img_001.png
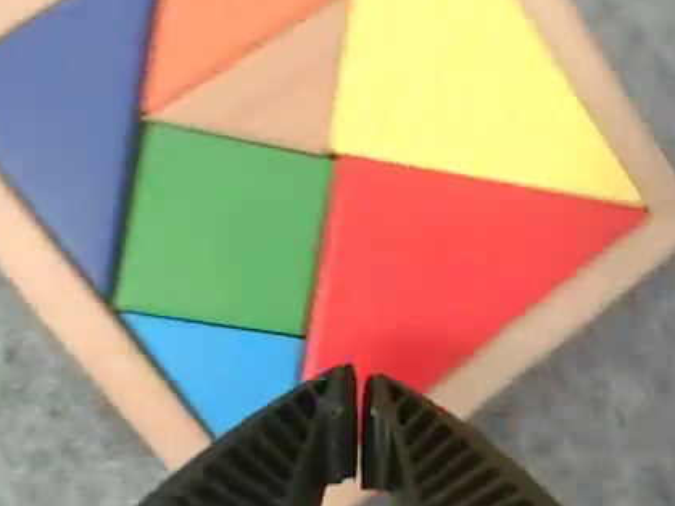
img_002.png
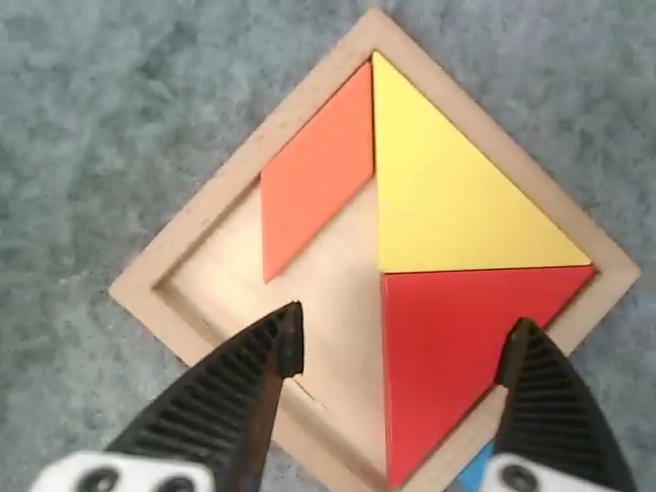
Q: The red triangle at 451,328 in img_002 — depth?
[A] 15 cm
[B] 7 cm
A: [A] 15 cm
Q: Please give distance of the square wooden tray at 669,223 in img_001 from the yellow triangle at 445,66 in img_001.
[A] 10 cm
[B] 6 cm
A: [B] 6 cm
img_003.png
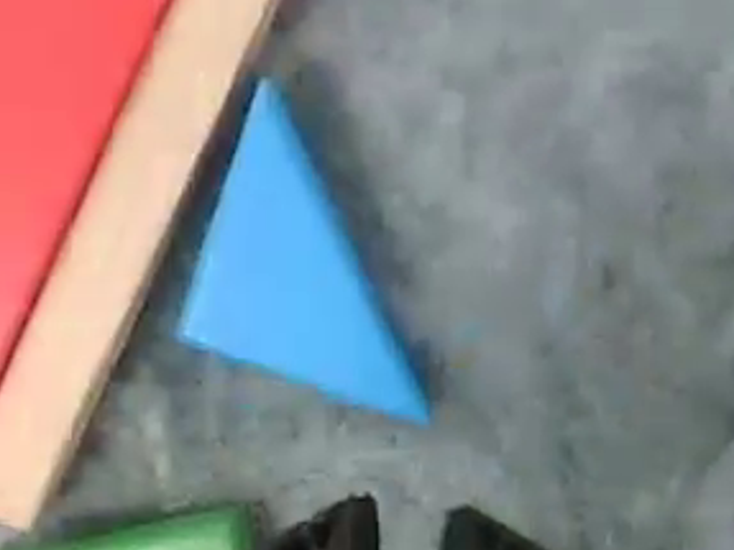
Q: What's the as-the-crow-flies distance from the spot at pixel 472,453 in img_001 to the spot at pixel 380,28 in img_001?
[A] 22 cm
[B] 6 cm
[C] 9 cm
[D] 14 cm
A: [C] 9 cm
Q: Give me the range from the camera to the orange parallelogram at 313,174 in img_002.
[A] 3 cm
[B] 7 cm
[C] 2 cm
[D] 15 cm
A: [D] 15 cm
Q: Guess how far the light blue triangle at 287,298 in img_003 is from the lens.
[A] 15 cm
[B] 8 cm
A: [A] 15 cm
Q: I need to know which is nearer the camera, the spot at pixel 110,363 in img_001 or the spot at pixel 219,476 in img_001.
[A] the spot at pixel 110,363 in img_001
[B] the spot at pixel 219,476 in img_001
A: [B] the spot at pixel 219,476 in img_001
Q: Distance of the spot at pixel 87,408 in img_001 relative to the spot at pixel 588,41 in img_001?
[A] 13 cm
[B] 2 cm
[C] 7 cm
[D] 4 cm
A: [A] 13 cm
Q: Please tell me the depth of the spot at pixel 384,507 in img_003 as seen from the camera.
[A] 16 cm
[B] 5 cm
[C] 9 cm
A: [A] 16 cm
